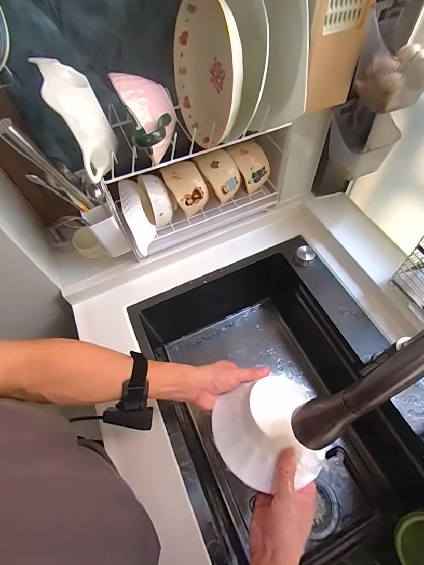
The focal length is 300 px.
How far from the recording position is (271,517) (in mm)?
385

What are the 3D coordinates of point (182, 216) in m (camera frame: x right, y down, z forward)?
(-0.066, -0.148, 0.674)

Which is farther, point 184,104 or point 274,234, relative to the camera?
point 274,234

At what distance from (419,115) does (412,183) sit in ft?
0.690

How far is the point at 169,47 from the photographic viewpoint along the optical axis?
1.718 feet

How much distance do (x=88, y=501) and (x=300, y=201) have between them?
68.1 cm

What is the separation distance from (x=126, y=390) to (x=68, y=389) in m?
0.074

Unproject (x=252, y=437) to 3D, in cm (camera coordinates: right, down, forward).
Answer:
(5.7, 21.6, 42.4)

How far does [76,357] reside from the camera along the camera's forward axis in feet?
1.333

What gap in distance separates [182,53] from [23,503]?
629 millimetres

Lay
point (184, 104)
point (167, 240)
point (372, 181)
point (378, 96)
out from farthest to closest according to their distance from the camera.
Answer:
point (372, 181)
point (167, 240)
point (184, 104)
point (378, 96)

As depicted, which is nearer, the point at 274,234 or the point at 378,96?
the point at 378,96

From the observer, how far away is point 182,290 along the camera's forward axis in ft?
2.209

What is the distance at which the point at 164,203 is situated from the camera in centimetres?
59.0

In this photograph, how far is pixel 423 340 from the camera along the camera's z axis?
0.249 metres

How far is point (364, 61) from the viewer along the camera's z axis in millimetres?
455

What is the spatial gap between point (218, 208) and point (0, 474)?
552 millimetres

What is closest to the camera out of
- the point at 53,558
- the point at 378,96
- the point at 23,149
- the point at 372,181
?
the point at 53,558

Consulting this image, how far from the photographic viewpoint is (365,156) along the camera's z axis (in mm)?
527

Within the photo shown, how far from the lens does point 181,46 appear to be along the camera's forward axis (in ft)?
1.643

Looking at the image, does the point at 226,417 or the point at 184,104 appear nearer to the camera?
the point at 226,417

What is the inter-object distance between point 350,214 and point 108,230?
550 millimetres

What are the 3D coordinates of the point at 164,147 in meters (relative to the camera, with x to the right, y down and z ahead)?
(-0.074, -0.210, 0.465)
